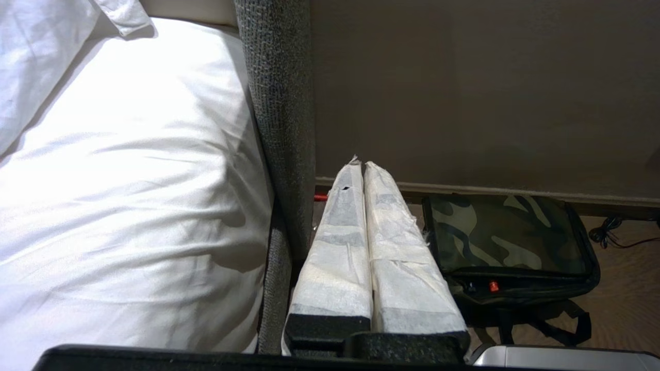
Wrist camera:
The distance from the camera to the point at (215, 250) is 29 centimeters.
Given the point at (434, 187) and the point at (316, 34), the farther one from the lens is the point at (434, 187).
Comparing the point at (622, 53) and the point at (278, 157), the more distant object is the point at (622, 53).
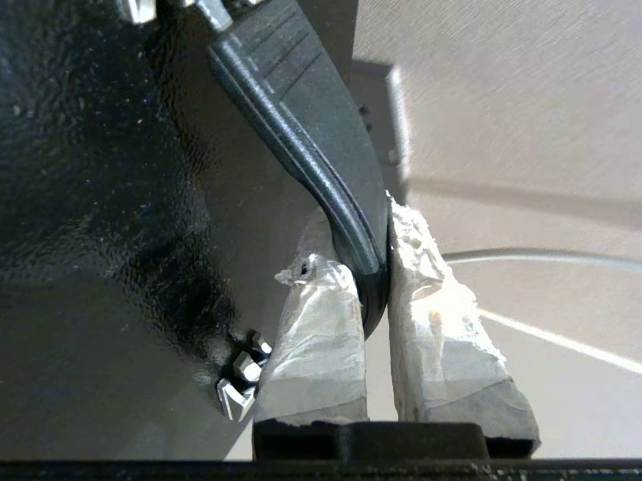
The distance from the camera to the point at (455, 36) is 23 centimeters.
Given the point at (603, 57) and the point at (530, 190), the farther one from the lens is the point at (530, 190).
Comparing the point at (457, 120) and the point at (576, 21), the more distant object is the point at (457, 120).
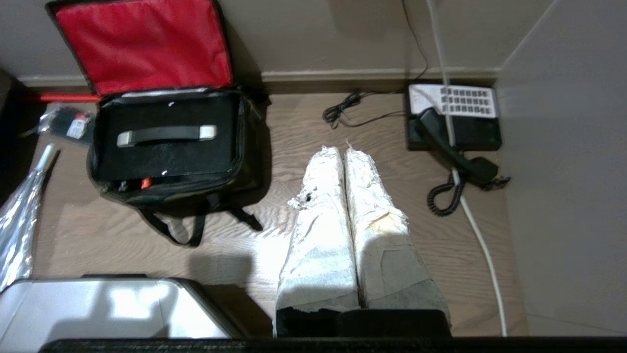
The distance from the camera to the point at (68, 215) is 75 centimeters.
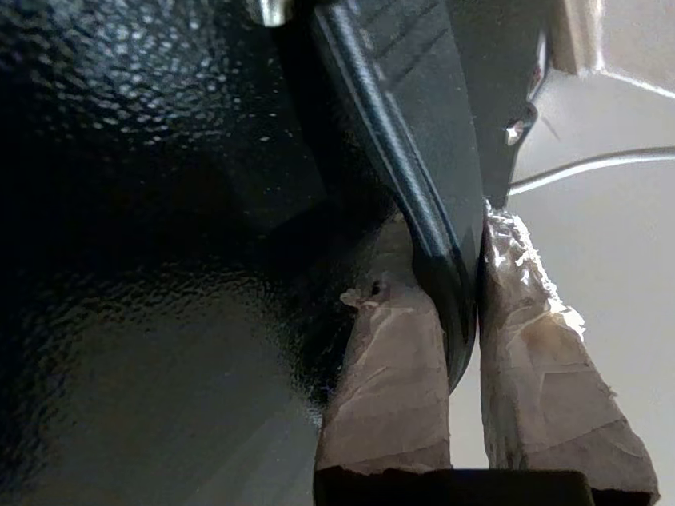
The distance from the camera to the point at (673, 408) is 39 centimeters.
